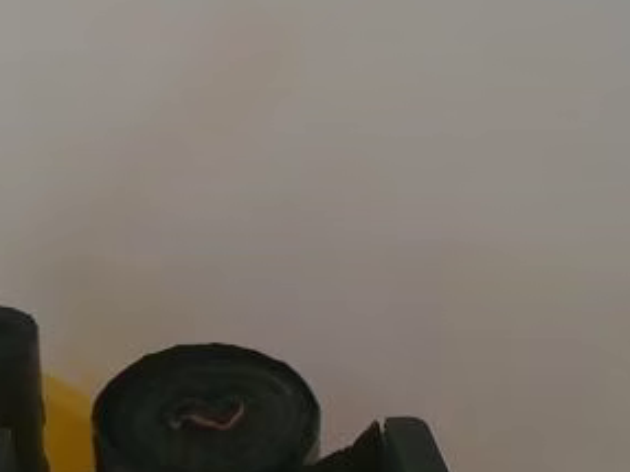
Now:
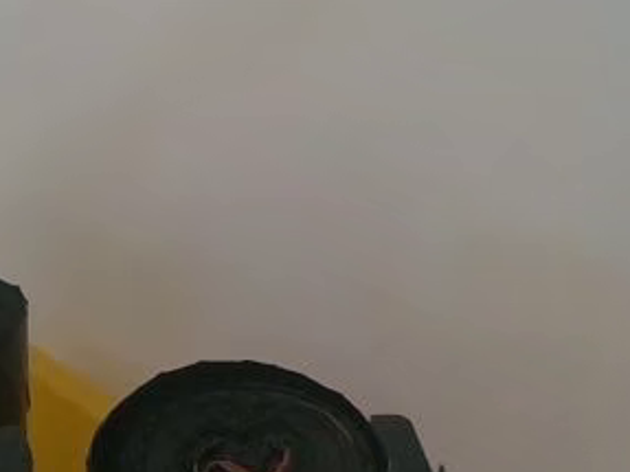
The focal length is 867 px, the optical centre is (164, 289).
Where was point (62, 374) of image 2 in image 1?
[73, 395]
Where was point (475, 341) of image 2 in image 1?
[421, 335]
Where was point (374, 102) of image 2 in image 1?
[321, 138]
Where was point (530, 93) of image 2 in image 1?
[442, 123]
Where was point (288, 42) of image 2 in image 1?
[248, 94]
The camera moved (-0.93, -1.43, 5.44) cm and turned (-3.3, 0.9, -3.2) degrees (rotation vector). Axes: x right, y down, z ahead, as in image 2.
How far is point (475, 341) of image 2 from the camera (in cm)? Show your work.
Same point in image 1: (421, 335)
Lens distortion: small
With the camera's turn undone = (421, 335) rotated by (3.3, -0.9, 3.2) degrees = (404, 299)
Disparity in x = 404 − 475 = -71 px
Pixels from centre = 404 − 164 = 240 px
Depth = (focal length × move right − pixels from centre × move ahead) / disparity = (867 × (-0.93) − 240 × 5.44) / (-71) = (-806.31 − 1305.6) / (-71) = -2111.91 / (-71) = 29.7 cm
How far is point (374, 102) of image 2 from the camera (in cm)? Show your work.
Same point in image 1: (321, 138)
Lens distortion: small
With the camera's turn undone = (321, 138) rotated by (3.3, -0.9, 3.2) degrees = (318, 95)
Disparity in x = 318 − 374 = -56 px
Pixels from centre = 318 − 164 = 154 px
Depth = (focal length × move right − pixels from centre × move ahead) / disparity = (867 × (-0.93) − 154 × 5.44) / (-56) = (-806.31 − 837.76) / (-56) = -1644.07 / (-56) = 29.4 cm
